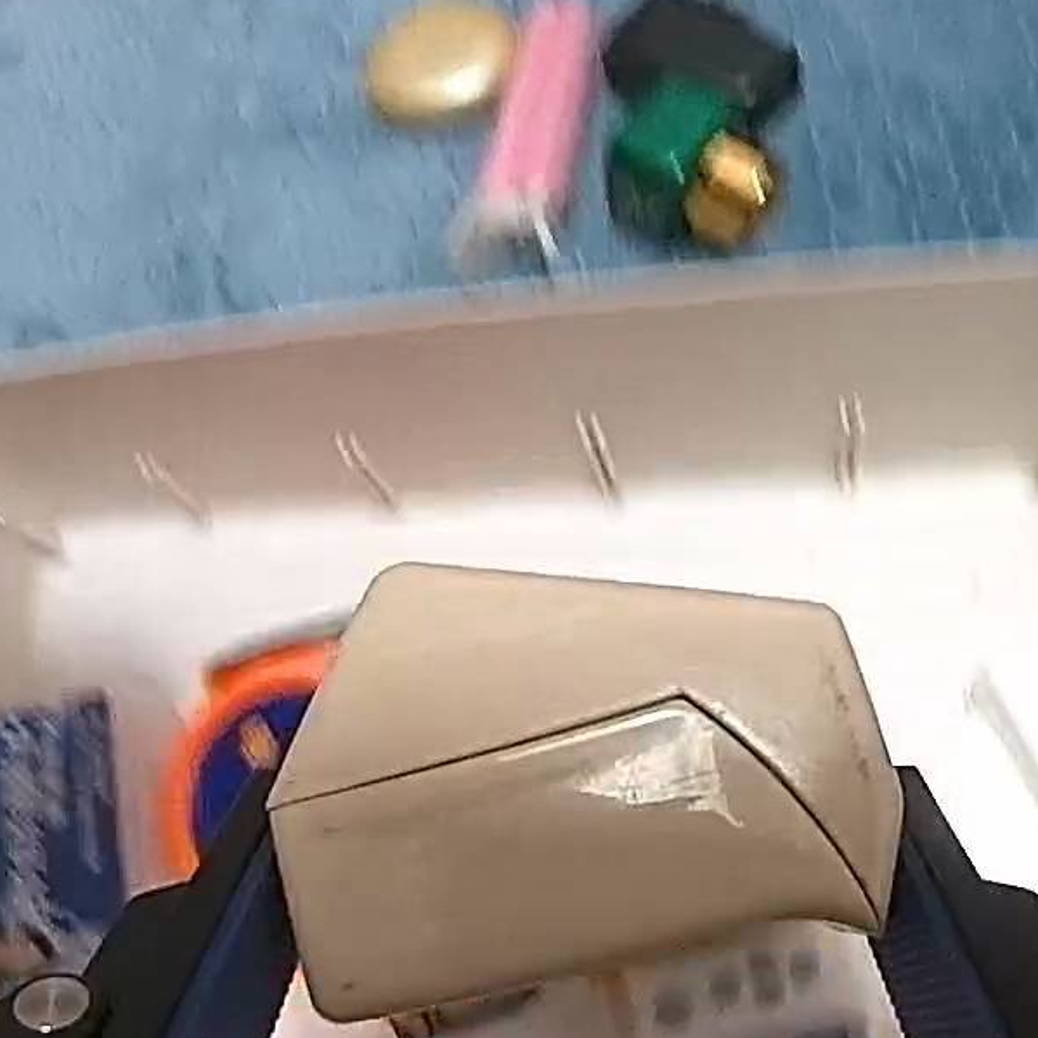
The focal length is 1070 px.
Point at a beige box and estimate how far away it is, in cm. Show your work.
Position in the image: (576, 796)
Opposite edges: (270, 818), (872, 706)
Apparent size = sqrt((872 - 270)^2 + (818 - 706)^2) = 612 px
Actual size: about 6.1 cm
Distance = focal length * actual size / apparent size = 1070 * 6.1 / 612 = 10.7 cm
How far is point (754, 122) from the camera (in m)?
0.296
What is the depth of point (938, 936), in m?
0.089
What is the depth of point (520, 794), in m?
0.101
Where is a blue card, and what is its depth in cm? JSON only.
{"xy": [38, 830], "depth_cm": 23.2}
